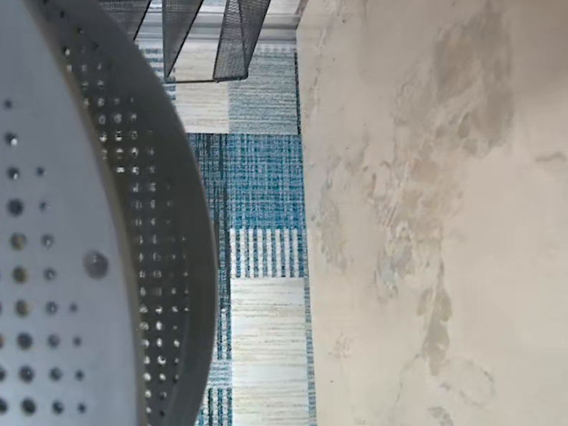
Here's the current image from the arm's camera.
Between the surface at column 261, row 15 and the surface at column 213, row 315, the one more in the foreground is the surface at column 213, row 315.
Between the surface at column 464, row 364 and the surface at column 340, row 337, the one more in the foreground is the surface at column 464, row 364.
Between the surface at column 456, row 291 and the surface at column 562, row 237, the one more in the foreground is the surface at column 562, row 237.
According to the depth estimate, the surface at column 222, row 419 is 0.686 m from the camera.
